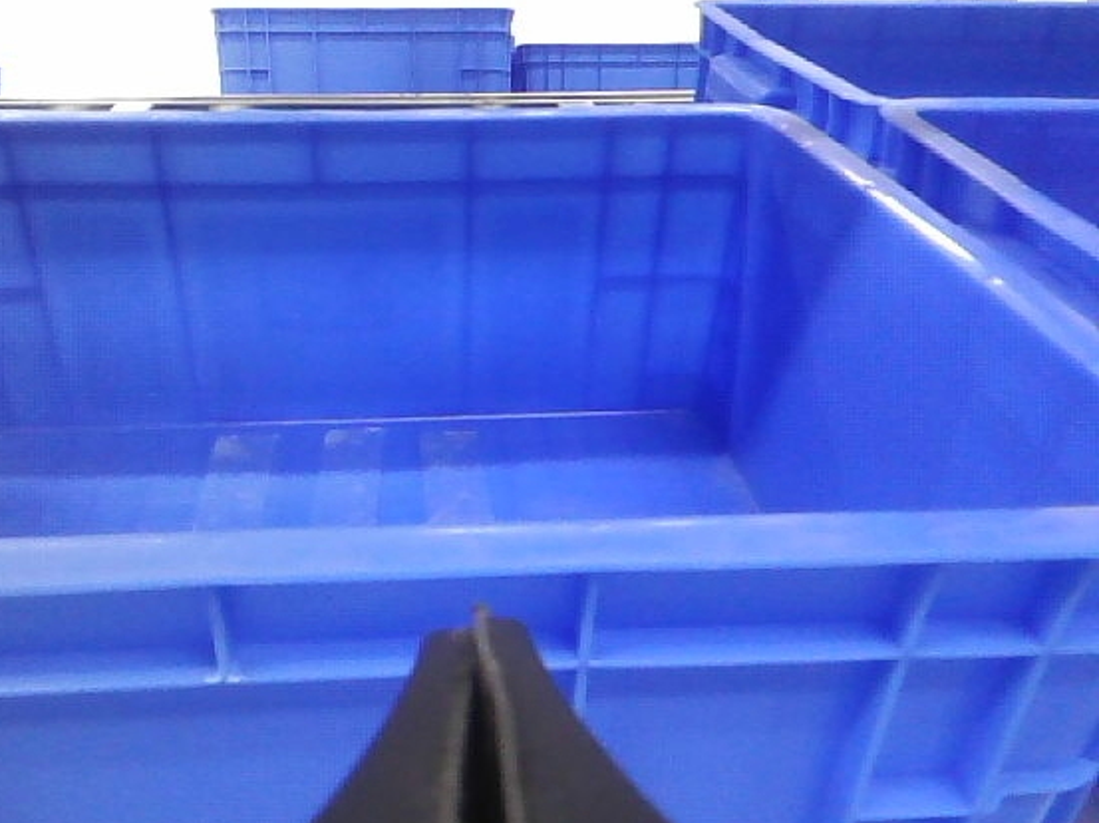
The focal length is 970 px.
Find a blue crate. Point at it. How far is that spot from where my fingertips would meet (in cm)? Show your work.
Where the fingertips would meet: at (477, 697), depth ≈ 11.7 cm
Blue crate: at (275, 50), depth ≈ 104.8 cm
Ahead = object depth - fingertip depth = 104.8 - 11.7 = 93.1 cm
Right of the fingertips ≈ -21.1 cm
Down from the fingertips ≈ -44.0 cm
Distance = √(ahead² + right² + down²) = √(93.1² + (-21.1)² + (-44.0)²) = 105.1 cm
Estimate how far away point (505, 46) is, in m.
1.063
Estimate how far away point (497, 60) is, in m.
1.069
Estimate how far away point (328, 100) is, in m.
0.938
